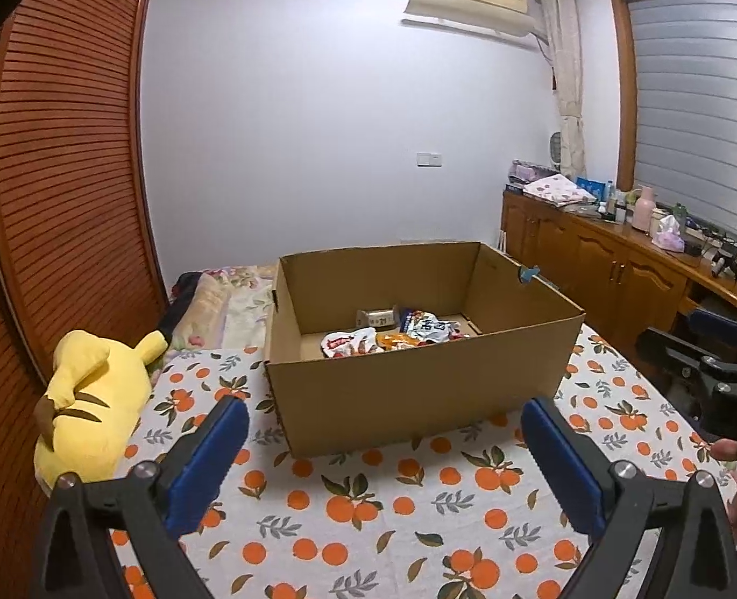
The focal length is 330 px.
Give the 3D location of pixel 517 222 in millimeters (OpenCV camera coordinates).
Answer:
(1027, -543, 2093)

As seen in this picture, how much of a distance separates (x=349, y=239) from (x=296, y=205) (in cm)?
42.7

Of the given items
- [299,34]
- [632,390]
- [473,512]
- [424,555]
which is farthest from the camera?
[299,34]

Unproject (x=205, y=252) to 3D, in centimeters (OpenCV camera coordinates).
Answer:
(-110.9, -31.9, 204.6)

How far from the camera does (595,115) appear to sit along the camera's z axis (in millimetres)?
1522

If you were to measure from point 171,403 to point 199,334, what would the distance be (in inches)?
21.70

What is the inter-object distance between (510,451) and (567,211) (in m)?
1.734

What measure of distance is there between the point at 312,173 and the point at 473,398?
193.8 centimetres

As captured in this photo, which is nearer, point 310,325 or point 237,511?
point 237,511

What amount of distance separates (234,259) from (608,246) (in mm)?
2230

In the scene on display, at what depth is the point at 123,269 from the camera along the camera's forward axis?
2.869 feet

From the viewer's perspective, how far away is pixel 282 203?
200.6 cm

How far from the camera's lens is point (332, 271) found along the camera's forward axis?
0.458 metres

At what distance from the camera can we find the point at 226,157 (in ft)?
5.921

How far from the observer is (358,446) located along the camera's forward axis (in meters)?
0.298

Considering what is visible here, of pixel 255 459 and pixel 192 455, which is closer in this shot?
pixel 192 455

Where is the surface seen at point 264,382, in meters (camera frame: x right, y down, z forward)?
(-0.131, 0.104, 0.392)

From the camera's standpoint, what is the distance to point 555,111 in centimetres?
193.7

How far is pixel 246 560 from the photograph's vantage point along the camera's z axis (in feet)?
0.623

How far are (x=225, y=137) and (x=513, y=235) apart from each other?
2.045 meters

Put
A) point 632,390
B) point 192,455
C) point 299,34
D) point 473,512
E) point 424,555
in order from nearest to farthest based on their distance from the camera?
point 192,455 < point 424,555 < point 473,512 < point 632,390 < point 299,34

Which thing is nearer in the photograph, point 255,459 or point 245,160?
point 255,459

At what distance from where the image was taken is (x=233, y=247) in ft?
6.793
